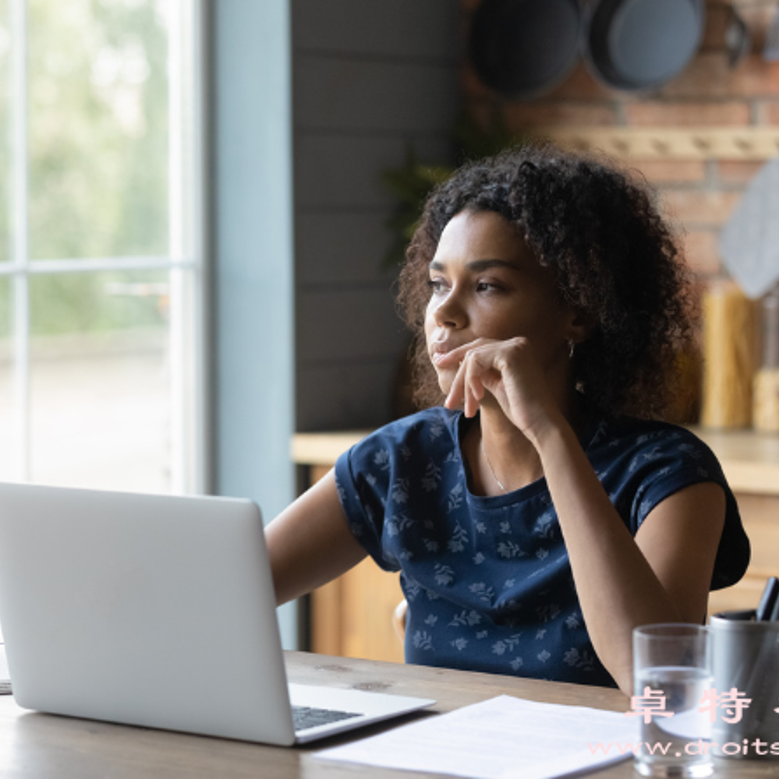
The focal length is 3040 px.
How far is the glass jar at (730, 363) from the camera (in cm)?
515.4
